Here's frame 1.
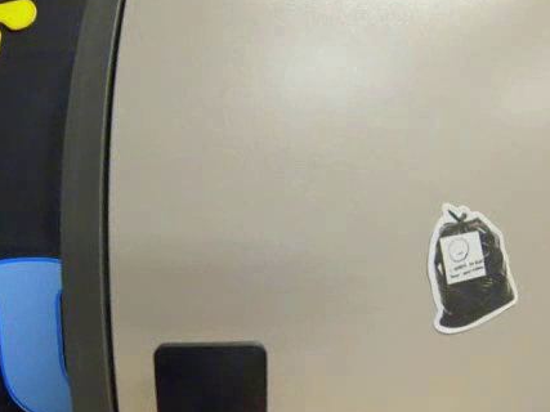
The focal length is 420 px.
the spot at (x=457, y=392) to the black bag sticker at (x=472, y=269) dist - 2.2 inches.
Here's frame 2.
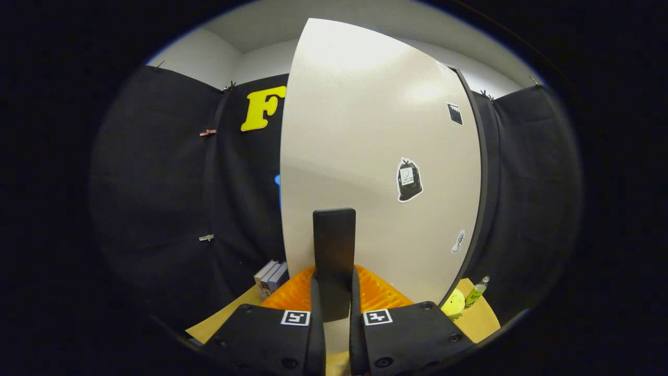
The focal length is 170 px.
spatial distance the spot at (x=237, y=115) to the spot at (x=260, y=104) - 6.2 inches.
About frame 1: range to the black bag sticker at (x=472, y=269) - 5.9 inches.
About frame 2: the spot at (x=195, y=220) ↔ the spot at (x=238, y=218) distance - 10.7 inches.
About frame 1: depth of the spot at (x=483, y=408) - 5.6 inches.
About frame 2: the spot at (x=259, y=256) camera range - 32.9 inches.
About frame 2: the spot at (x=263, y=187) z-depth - 31.6 inches.
